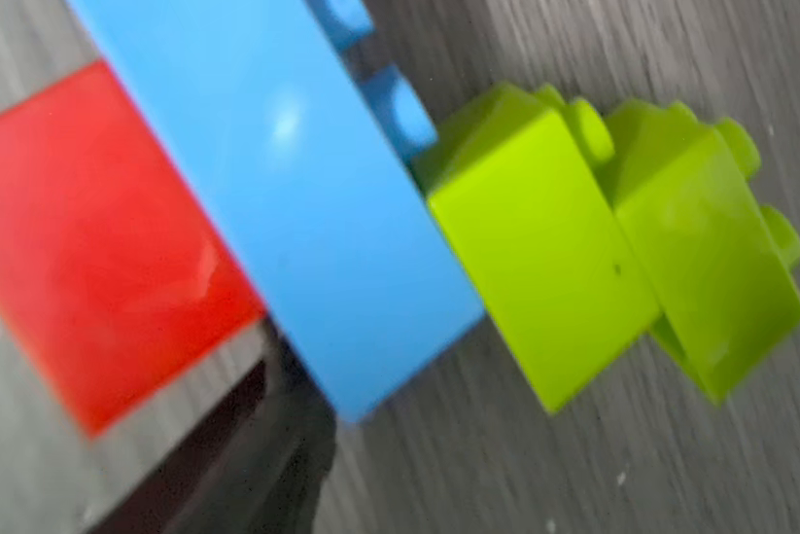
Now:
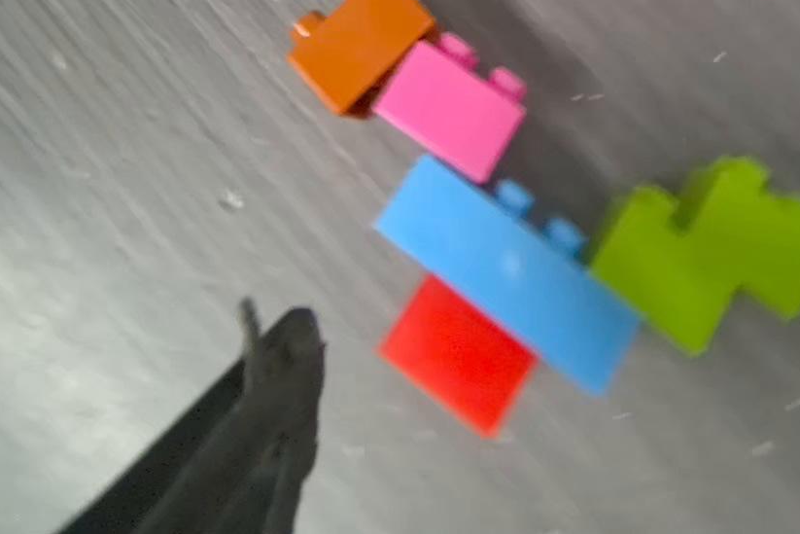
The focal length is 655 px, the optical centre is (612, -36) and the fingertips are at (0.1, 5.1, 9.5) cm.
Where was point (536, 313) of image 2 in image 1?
[292, 231]
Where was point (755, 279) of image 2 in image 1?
[686, 317]
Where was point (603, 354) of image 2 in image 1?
[387, 353]
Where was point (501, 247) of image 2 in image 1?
[278, 80]
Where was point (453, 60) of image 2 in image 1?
out of view
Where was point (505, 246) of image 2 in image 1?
[289, 83]
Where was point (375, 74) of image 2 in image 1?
out of view
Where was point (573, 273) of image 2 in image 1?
[396, 188]
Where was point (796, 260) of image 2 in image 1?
[755, 310]
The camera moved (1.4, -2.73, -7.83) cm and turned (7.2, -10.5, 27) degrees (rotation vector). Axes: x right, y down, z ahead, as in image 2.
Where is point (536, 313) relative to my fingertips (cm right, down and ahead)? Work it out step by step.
Match in image 1: (292, 231)
Lens distortion: small, but non-square pixels can throw off triangulation
Estimated depth: about 14.6 cm
Right of the camera: about -1.7 cm
Down from the camera: about 7.3 cm
From the fingertips = (right, down, depth) - fingertips = (-1.7, 7.3, 14.6) - (0.1, 5.1, 9.5) = (-1.8, 2.2, 5.1) cm
Between the fingers? no
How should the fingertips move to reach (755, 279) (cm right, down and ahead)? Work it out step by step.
Match in image 1: (686, 317)
Lens distortion: small
Corrected for the turn = (686, 317) rotated by (-7.2, 10.5, -27) degrees = (1017, 341)
Parallax in x = 1017 - 755 = 262 px
Pixels from centre = 1017 - 612 = 405 px
Depth = (focal length * move right - pixels from centre * move ahead) / parallax = (655 * 1.4 - 405 * (-7.83)) / 262 = (917 - (-3171.15)) / 262 = 4088.15 / 262 = 15.6 cm
Right of the camera: about 3.4 cm
Down from the camera: about 7.0 cm
From the fingertips = (right, down, depth) - fingertips = (3.4, 7.0, 15.6) - (0.1, 5.1, 9.5) = (3.3, 1.9, 6.1) cm
Between the fingers? no
